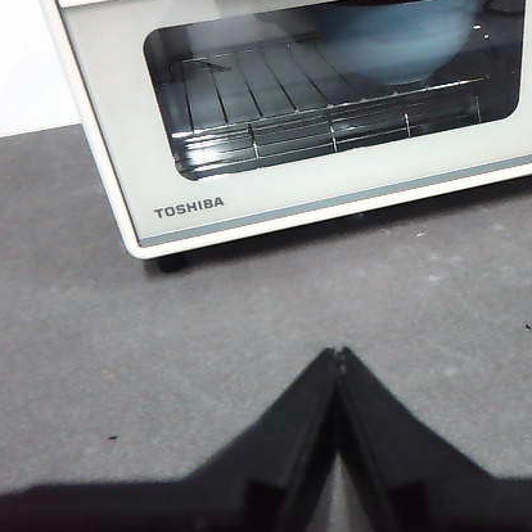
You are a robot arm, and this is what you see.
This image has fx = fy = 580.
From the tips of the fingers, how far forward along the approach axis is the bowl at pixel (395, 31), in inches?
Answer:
The bowl at pixel (395, 31) is 10 in ahead.
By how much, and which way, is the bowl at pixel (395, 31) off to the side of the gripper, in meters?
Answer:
Looks like 0.03 m right.
